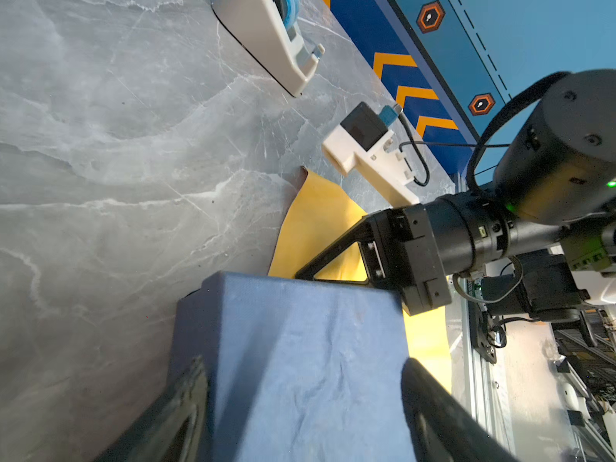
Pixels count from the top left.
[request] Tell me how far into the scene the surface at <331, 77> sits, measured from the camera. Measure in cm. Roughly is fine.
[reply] 38 centimeters
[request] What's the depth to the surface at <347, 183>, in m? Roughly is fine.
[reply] 0.32 meters
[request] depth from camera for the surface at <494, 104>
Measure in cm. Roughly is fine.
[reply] 53 centimeters
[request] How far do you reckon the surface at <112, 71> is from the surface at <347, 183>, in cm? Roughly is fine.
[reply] 24 centimeters
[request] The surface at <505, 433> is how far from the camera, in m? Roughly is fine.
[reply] 0.40 meters
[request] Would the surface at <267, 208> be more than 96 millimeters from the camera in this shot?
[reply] yes
